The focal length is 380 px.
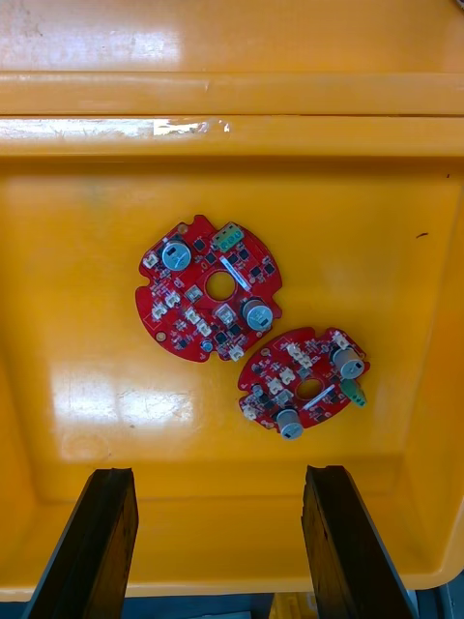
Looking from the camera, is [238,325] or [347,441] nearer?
[238,325]

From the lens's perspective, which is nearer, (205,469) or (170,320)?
(170,320)

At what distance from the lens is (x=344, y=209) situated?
9.12 inches

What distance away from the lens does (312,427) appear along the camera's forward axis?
0.964ft

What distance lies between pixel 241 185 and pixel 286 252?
51 millimetres

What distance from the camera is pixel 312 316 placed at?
0.258 m

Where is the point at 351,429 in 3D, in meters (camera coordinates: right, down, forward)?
(0.101, 0.102, 0.297)

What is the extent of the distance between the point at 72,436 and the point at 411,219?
0.938 ft

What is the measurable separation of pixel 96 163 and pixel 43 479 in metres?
0.253

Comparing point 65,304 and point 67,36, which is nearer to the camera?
point 67,36

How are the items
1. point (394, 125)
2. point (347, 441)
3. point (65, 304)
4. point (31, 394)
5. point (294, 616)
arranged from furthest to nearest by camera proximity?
point (294, 616) → point (347, 441) → point (31, 394) → point (65, 304) → point (394, 125)

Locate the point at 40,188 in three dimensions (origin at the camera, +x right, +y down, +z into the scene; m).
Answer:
(-0.107, -0.066, 0.222)

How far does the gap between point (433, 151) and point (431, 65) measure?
0.081 m

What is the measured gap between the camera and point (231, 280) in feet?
0.797

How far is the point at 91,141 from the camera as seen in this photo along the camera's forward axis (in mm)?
156

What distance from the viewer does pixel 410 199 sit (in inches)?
9.10

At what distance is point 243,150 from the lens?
0.526 ft

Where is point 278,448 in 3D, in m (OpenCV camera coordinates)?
(0.044, 0.117, 0.300)

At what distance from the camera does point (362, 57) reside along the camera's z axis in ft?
0.662

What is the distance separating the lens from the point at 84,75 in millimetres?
147

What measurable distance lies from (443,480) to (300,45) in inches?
11.29

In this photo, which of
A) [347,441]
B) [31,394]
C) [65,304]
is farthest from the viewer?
[347,441]
